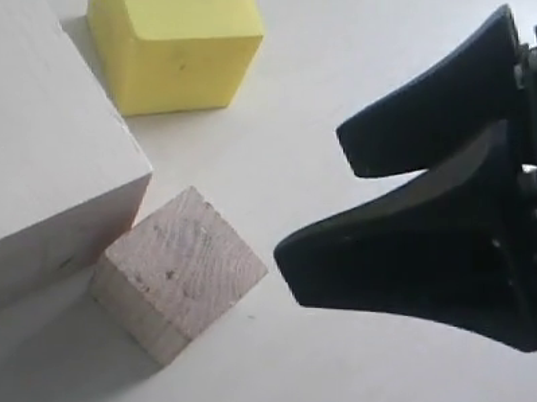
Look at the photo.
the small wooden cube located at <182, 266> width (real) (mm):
64
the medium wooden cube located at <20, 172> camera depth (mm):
221
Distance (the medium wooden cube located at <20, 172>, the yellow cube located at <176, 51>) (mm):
105
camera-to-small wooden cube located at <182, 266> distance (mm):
265
